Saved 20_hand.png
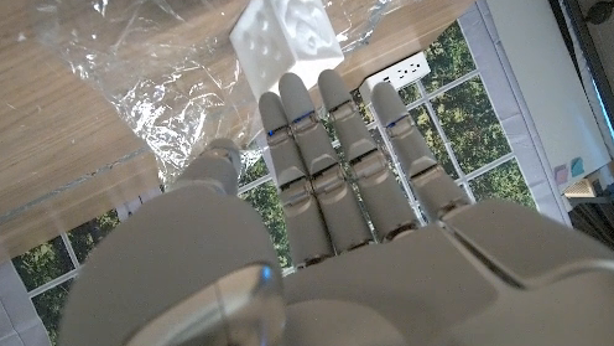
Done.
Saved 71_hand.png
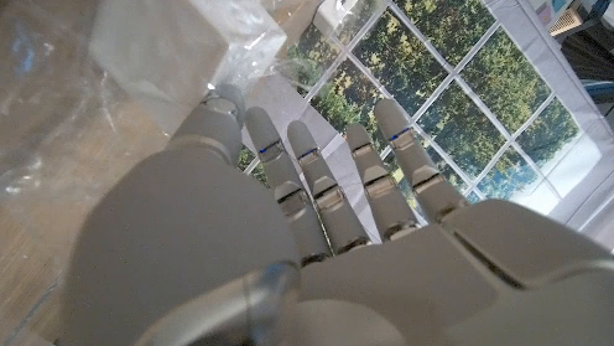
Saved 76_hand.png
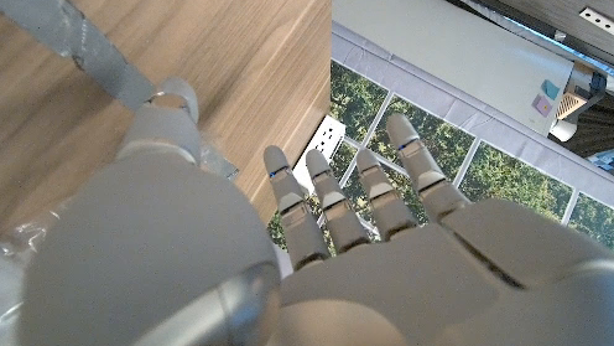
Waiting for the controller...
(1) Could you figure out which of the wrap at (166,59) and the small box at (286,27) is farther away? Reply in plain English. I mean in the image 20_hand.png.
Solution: I'd go with the wrap.
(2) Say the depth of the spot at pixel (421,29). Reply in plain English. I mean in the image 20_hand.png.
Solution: I'd say 0.437 m.
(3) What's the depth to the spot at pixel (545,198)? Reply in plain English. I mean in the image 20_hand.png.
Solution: About 0.620 m from the camera.
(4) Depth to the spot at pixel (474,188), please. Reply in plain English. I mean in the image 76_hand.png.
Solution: Depth: 0.532 m.
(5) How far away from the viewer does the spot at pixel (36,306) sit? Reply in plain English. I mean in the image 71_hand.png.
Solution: Depth: 0.327 m.
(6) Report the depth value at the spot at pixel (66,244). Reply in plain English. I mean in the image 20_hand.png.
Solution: 0.617 m.
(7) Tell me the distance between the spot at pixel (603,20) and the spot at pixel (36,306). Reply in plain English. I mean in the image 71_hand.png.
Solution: Estimated: 2.267 m.
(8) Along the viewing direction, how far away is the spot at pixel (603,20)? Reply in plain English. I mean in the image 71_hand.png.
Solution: Maybe 1.349 m.
